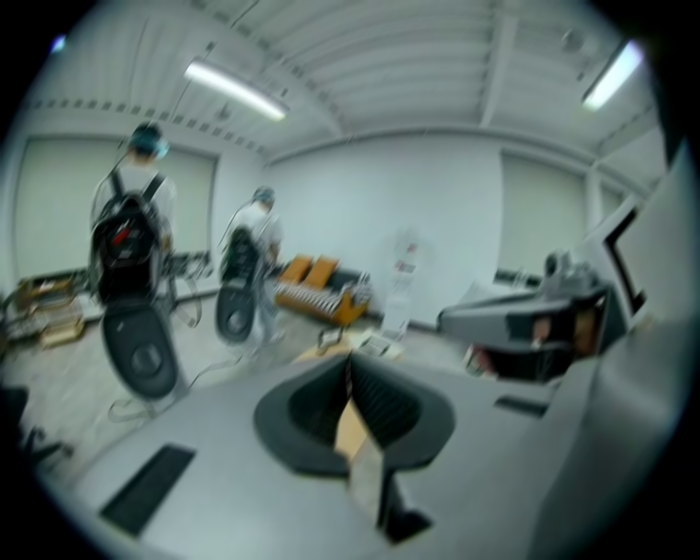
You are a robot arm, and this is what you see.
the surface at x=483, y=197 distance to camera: 150 centimeters
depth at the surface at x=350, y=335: 102 centimeters
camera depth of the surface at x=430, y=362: 141 centimeters
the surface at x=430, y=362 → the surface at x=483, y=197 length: 194 centimeters
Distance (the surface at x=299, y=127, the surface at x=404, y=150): 159 centimeters
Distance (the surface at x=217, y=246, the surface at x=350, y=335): 277 centimeters
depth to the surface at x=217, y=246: 238 centimeters
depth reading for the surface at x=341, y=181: 223 centimeters
